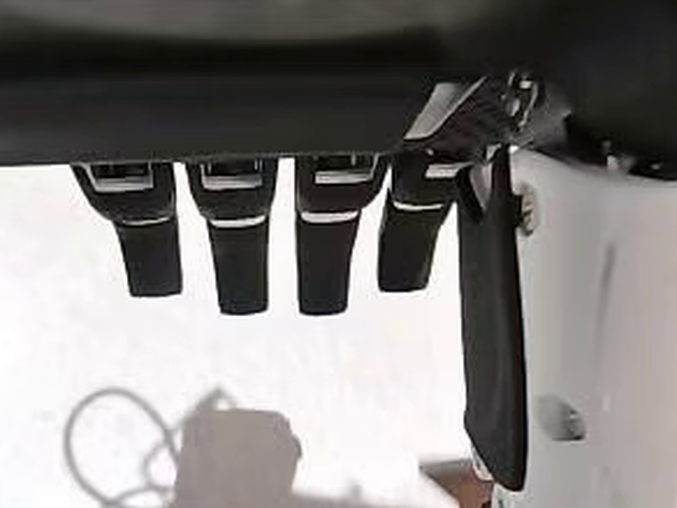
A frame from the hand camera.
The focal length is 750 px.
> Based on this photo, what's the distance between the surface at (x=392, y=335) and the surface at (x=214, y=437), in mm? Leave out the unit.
168
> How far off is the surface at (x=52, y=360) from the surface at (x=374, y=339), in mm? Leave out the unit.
253
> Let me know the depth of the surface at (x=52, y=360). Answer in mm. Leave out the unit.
533
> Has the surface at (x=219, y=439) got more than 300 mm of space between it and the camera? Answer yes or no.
yes
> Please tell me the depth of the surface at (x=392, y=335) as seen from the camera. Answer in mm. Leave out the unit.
600
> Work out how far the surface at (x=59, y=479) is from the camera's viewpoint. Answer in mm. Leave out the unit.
500
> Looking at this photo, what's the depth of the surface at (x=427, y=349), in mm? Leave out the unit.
602
